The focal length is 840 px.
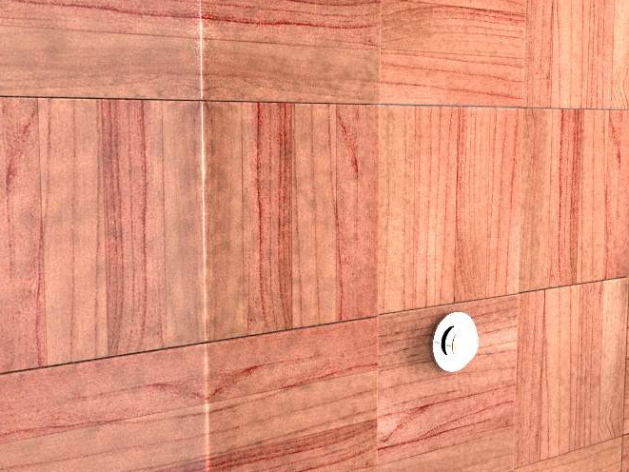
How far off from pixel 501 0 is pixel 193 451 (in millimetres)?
723

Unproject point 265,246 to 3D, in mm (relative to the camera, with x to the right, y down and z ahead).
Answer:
(-58, 13, 978)

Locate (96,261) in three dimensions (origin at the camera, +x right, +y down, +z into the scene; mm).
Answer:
(-265, 31, 1017)

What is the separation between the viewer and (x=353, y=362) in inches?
33.6

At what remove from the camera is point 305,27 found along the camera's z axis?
882 millimetres

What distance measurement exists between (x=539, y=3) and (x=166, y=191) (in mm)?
566

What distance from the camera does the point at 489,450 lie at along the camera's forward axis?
71cm

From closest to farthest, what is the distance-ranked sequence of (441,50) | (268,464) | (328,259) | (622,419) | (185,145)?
(622,419)
(441,50)
(328,259)
(268,464)
(185,145)

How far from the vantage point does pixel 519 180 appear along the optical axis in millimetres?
664

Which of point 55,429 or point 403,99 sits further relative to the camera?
point 55,429

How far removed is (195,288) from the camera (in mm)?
1098

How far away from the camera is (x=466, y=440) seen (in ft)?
2.40

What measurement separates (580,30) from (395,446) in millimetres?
416

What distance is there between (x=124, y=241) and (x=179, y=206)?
9 cm

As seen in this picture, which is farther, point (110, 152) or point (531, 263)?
point (110, 152)

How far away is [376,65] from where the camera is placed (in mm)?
794

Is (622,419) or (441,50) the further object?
(441,50)

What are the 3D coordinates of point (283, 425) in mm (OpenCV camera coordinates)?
(-36, 219, 972)

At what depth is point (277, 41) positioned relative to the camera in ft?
3.04

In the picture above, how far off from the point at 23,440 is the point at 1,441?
0.08 ft

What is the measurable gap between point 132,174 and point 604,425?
2.09 ft

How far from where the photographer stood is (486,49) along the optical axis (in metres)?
0.68

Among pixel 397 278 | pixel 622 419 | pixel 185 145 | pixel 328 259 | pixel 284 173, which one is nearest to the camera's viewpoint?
pixel 622 419
